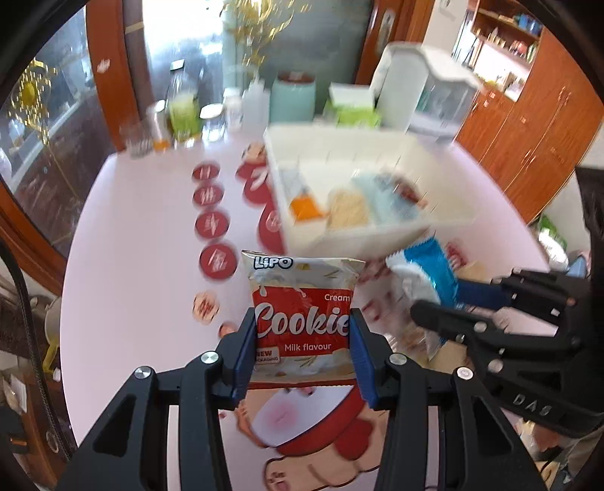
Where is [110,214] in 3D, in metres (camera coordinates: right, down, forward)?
(-0.357, -0.078, 0.322)

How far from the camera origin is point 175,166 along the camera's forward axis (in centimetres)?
39.8

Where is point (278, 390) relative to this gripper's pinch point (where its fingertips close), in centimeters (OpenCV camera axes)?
(-2.5, 11.5, 9.6)

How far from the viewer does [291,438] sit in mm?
197

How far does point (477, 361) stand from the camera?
0.071 metres

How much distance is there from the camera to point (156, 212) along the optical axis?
33.4 cm

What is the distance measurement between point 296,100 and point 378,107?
0.270 metres

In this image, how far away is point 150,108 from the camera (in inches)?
13.42

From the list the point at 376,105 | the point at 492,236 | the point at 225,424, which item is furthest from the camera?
the point at 376,105

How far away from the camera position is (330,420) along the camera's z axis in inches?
8.37

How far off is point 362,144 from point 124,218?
1.547 feet

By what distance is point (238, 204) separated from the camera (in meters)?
0.359

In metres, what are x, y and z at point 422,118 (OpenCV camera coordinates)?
(0.305, -0.341, 0.444)

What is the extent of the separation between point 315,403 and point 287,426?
4.2 centimetres

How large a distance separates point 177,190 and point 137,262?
154 mm

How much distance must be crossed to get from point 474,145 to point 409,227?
2059 mm

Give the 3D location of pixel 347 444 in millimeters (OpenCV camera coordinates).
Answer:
(53, 215, 197)

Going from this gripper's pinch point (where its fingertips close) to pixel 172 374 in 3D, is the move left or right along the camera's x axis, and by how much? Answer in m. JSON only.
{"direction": "left", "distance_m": 0.047}

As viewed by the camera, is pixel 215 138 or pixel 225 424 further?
pixel 215 138

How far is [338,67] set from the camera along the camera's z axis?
18.78 inches

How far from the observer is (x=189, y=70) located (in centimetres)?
35.9

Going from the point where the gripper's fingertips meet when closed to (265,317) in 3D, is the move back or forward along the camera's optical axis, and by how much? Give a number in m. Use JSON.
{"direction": "back", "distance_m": 0.026}

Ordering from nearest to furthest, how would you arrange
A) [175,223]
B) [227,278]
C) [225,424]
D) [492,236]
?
1. [225,424]
2. [227,278]
3. [175,223]
4. [492,236]

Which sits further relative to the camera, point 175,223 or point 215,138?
point 215,138

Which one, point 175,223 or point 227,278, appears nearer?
point 227,278

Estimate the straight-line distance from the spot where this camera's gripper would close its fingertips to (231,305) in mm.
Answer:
168

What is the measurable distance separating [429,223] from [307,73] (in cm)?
50.8
